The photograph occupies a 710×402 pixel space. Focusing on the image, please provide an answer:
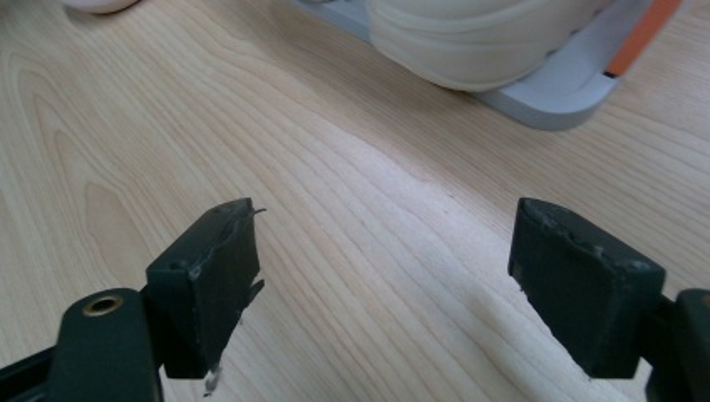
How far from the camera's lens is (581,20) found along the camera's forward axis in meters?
0.160

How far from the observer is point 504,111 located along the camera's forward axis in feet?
0.556

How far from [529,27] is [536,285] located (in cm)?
10.3

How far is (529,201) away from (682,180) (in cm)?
9.9

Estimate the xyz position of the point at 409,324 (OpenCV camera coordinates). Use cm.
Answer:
(2.2, 4.9, 14.3)

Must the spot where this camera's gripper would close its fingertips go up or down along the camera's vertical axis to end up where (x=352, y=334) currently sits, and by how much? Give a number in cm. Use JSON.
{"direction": "down", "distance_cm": 4.7}

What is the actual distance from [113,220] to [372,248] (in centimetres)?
14.6

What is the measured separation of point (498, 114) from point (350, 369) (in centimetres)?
13.1

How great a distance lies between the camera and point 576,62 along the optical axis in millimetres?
161

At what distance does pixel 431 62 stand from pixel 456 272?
86mm

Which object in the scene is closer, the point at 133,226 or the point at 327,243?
the point at 327,243

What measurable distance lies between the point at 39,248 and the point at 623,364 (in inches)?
10.33

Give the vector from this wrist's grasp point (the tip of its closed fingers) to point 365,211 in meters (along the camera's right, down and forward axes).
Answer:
(-0.004, -0.001, 0.055)

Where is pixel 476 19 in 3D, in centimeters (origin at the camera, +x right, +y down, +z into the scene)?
(4.5, -6.6, 13.2)

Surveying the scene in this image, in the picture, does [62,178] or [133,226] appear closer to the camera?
[133,226]

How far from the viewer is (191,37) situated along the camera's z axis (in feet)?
0.815

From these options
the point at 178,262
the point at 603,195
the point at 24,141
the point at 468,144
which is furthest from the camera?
the point at 24,141

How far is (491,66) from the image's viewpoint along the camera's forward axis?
0.488 feet

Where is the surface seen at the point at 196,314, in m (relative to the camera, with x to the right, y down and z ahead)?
(-0.029, 0.021, 0.066)

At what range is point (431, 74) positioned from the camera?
15.5 cm

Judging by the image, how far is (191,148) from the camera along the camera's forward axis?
20.7cm

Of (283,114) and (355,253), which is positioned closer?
(355,253)

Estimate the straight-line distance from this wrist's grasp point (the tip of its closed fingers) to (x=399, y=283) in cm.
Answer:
4.8

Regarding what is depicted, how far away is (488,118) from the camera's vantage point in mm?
173

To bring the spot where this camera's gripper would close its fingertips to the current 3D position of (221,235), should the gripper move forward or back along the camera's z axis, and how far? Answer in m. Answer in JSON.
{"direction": "back", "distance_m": 0.034}

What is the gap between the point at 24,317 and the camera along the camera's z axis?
18.4cm

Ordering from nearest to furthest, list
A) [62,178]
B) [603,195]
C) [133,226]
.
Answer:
1. [603,195]
2. [133,226]
3. [62,178]
